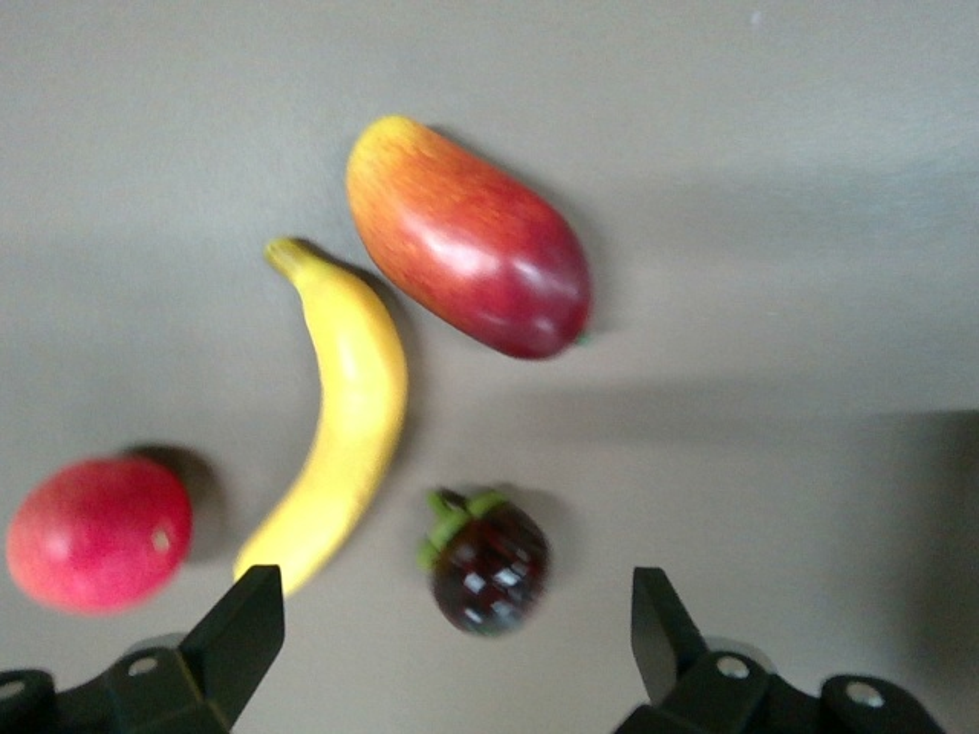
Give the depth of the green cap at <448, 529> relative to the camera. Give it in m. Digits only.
0.283
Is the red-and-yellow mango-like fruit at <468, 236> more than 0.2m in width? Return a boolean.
False
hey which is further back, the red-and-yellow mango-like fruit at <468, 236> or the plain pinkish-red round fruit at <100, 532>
plain pinkish-red round fruit
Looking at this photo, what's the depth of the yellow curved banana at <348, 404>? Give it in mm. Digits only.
269
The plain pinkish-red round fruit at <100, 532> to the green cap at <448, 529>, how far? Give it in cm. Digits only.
16.1
